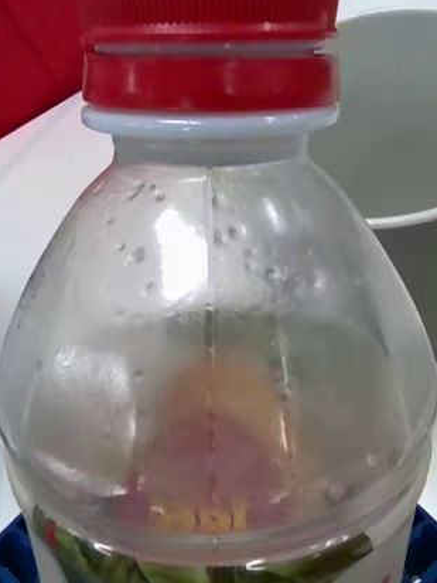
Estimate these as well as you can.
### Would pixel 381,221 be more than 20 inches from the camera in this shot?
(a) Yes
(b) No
(b)

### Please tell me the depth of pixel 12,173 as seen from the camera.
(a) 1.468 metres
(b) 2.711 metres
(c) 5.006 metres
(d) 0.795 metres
(d)

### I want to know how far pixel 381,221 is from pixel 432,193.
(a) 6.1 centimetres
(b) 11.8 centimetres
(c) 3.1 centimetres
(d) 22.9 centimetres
(d)

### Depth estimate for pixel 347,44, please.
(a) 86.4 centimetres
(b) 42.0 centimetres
(b)

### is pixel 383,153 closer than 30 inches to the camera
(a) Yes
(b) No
(a)

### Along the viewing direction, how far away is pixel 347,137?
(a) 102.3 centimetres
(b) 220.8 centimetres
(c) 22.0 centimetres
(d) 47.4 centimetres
(d)

